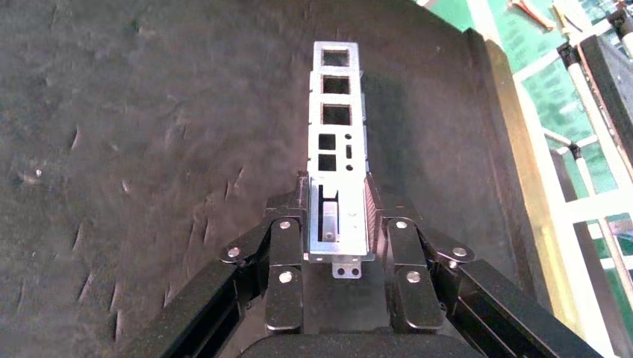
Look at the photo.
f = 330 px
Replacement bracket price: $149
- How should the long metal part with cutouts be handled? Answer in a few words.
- Grip its sides, avoid sharp edges
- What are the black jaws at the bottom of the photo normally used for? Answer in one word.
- Gripping
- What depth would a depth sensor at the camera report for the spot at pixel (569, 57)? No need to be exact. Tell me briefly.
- About 897 millimetres from the camera.
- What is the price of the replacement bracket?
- $149
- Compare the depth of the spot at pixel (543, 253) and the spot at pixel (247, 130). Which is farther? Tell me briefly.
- It would be the spot at pixel (543, 253).
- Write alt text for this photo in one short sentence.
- A black gripper holds a long silver metal part with square cutouts over a dark, scuffed surface.
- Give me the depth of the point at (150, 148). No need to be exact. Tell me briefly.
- Somewhere near 143 millimetres.
